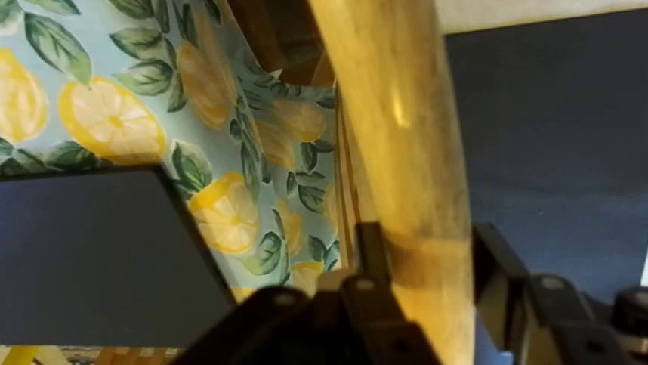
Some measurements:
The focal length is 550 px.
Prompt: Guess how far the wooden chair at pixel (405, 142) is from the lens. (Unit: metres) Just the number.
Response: 0.140

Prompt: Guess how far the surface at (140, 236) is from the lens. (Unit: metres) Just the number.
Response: 0.455

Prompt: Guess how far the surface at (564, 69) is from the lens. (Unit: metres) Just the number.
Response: 1.137

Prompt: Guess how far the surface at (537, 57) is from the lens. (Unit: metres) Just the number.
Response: 1.133

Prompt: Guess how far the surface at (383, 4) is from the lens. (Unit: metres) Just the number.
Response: 0.124

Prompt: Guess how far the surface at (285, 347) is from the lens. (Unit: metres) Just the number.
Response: 0.112

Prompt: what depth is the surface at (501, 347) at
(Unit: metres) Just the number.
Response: 0.141

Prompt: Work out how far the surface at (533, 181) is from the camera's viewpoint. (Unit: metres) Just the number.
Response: 1.330

